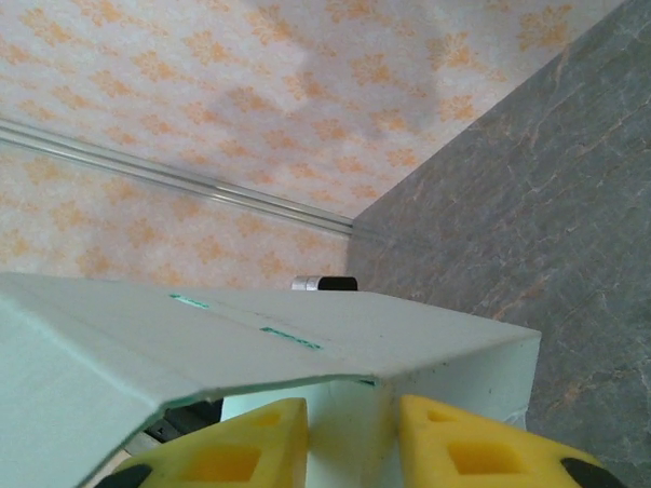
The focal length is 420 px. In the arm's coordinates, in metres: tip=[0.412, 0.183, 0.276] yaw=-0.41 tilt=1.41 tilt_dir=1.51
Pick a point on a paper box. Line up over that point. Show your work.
Paper box: pixel (102, 355)
Where the gripper would land: (351, 414)
Offset right in the picture ≈ 0.013 m, after correcting for the viewing angle (in raw pixels, the point is left of the landing spot)
Offset up in the picture ≈ -0.003 m
Picture right, in the arm's axes = (cos(yaw), sin(yaw)) = (cos(-0.41), sin(-0.41)) = (0.917, -0.399)
Picture up, in the arm's axes = (-sin(yaw), cos(yaw)) = (0.399, 0.917)
Move = offset right * picture right + offset up * picture up = 0.013 * (0.917, -0.399) + (-0.003) * (0.399, 0.917) = (0.011, -0.008) m
New position = tip + move = (0.412, 0.183) + (0.011, -0.008) = (0.423, 0.175) m
Distance to move = sqrt(0.011^2 + (-0.008)^2) = 0.014 m
Lined up to begin with (within 0.02 m)? 0.014 < 0.02, so yes
